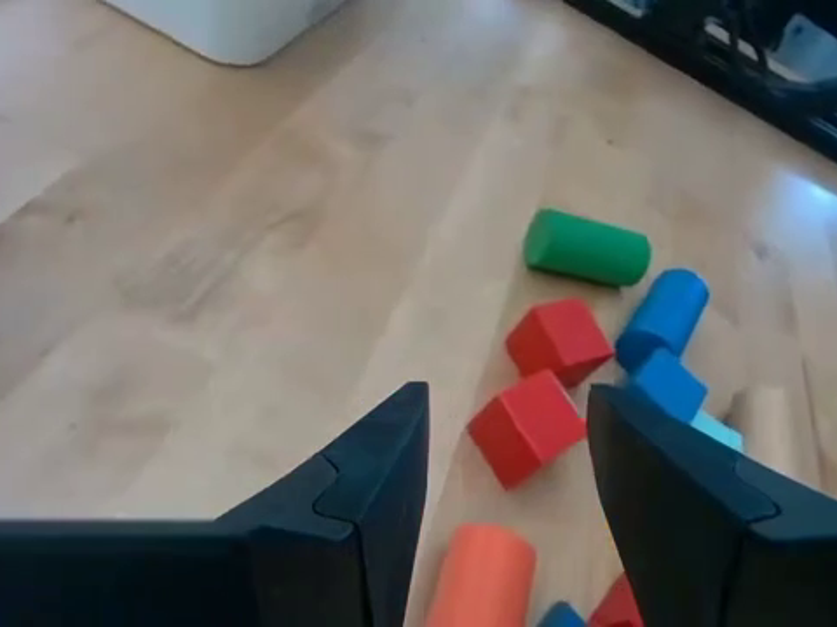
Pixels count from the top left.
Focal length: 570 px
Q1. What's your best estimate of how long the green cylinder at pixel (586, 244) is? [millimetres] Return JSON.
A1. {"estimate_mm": 66}

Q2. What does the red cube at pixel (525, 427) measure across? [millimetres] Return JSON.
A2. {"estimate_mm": 40}

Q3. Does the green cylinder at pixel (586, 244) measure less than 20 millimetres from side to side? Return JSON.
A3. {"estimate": false}

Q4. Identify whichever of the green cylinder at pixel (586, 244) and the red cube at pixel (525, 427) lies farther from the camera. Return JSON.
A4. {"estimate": "green cylinder"}

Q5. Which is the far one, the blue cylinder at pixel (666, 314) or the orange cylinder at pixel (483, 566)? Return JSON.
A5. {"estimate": "blue cylinder"}

